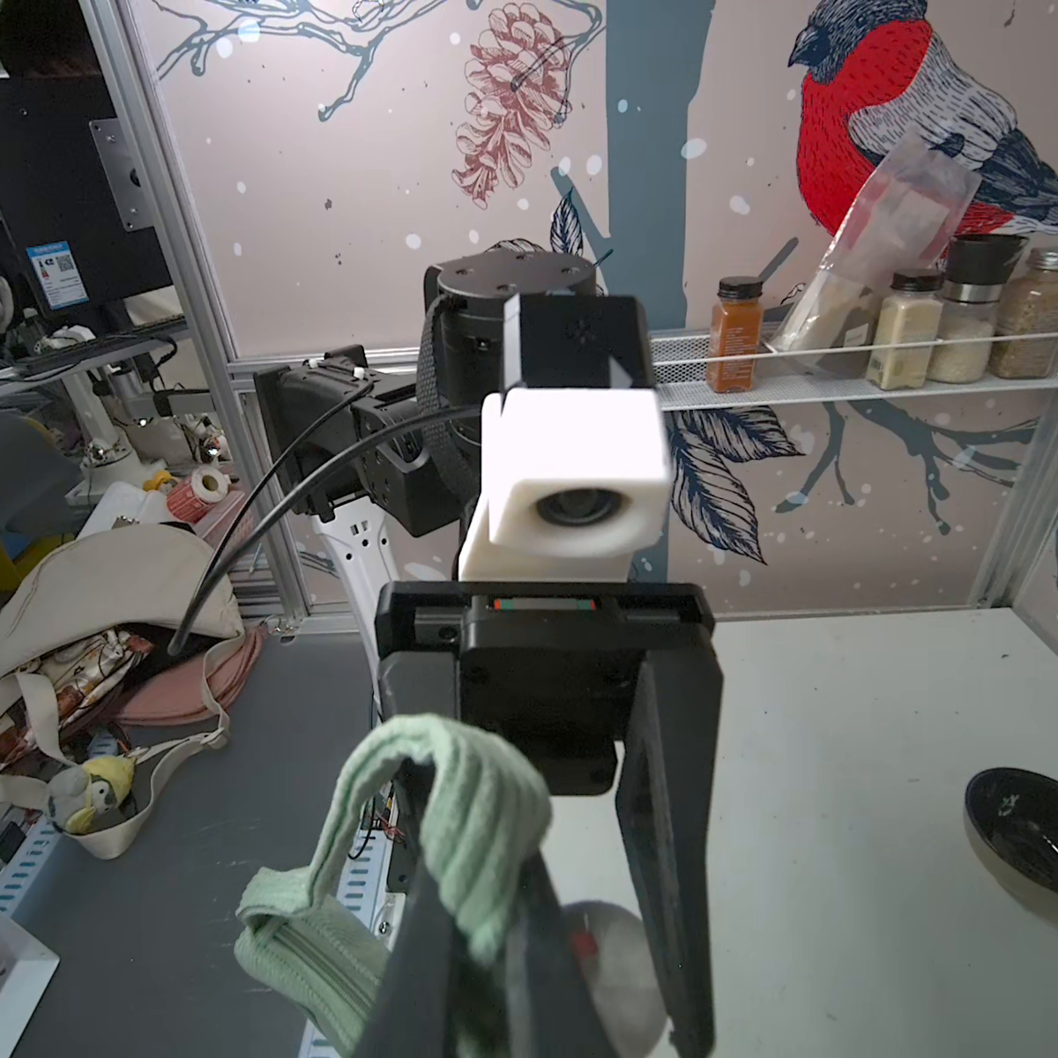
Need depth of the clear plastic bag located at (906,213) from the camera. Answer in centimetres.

Maybe 56.8 centimetres.

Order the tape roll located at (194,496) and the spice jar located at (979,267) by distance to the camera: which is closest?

That would be the spice jar.

